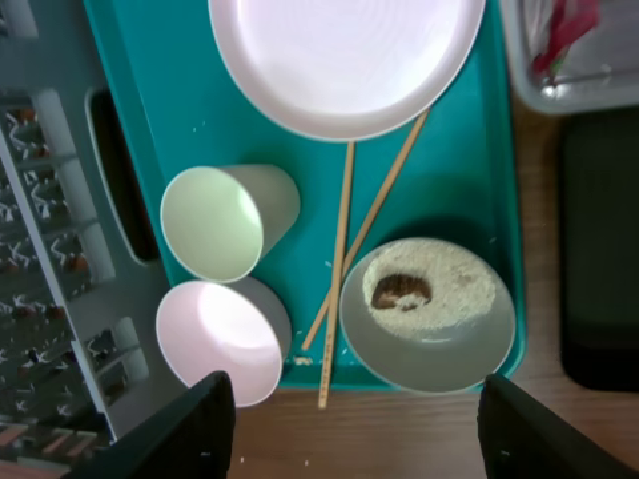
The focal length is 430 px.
Range to the pink-white bowl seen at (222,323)? I need it in m. Approx. 0.40 m
Is the wooden chopstick seen at (398,165) still farther away than 0.36 m along the line the tool tip is pointing? No
Lateral offset direction of the pink-white bowl relative to the TCP: left or right? Left
Horizontally speaking, is the wooden chopstick seen at (398,165) right of the tool tip? Yes
Does the white cup seen at (229,206) appear on the left or right relative to the tool tip? Left
If the gripper moves 0.3 m in the direction it points, is it still short of the white cup seen at (229,206), or not? No
